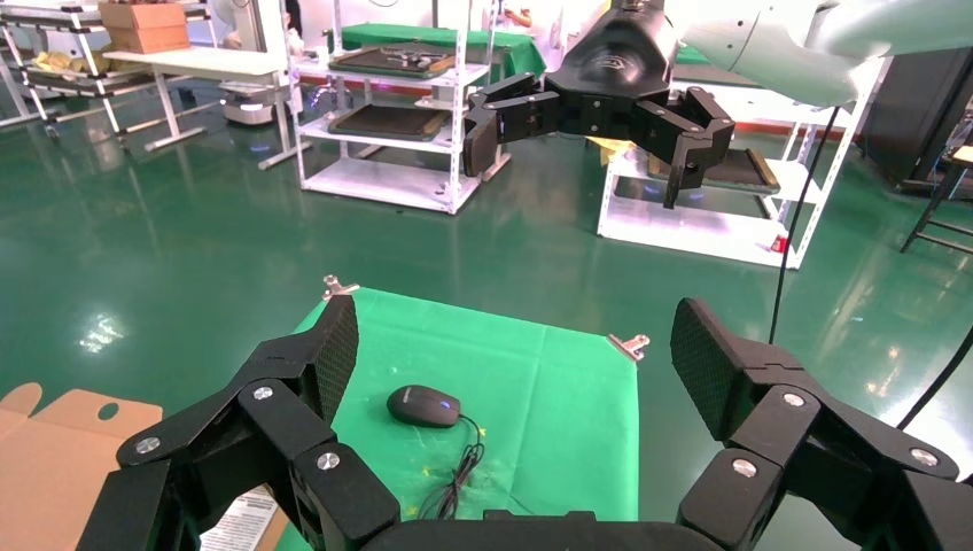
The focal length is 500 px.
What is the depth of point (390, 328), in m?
0.864
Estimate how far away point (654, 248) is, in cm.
239.8
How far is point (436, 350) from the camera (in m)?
0.821
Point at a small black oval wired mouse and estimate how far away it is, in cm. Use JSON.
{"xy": [420, 406], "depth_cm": 66.5}
